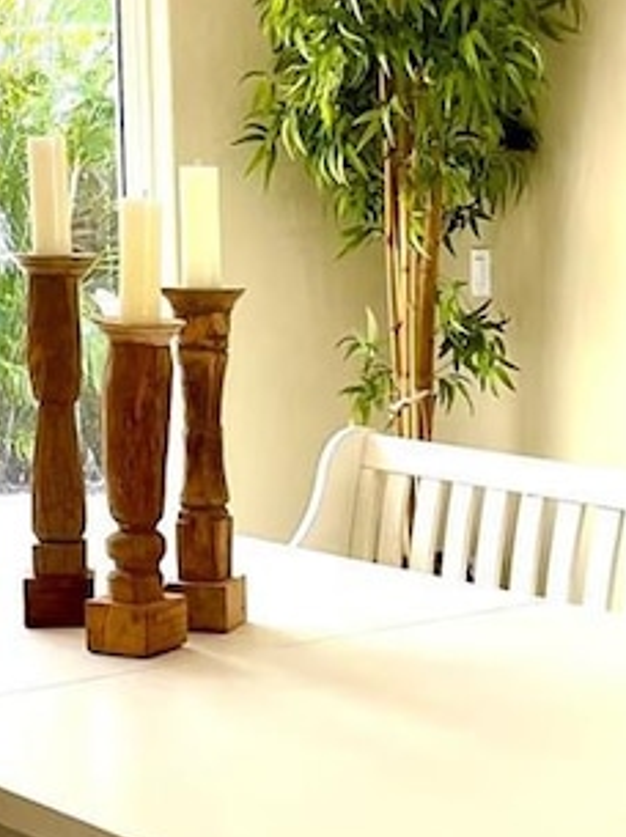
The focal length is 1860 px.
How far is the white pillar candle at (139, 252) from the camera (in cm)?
210.4
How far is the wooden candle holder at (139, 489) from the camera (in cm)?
213.3
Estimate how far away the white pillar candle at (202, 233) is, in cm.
218.2
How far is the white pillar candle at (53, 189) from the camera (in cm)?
221.3
